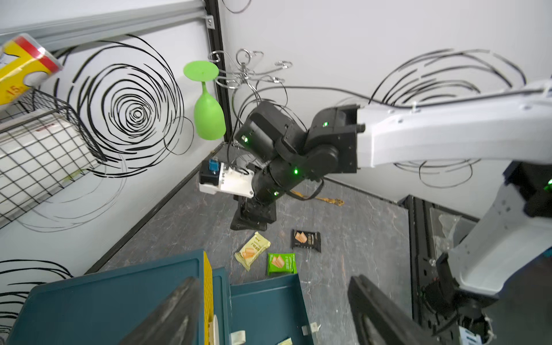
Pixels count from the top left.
Prompt: is the blue tray near (269, 312) on the left or right of the robot's hand in this shot?
Response: left

Prompt: Would a straight-line move of 70 cm from the gripper's fingertips be enough to reach the green packet near (280, 261)?
Response: yes

Prompt: Does forward motion of 27 cm put the gripper's fingertips on the far side of the point level with the blue tray near (269, 312)?
Response: yes

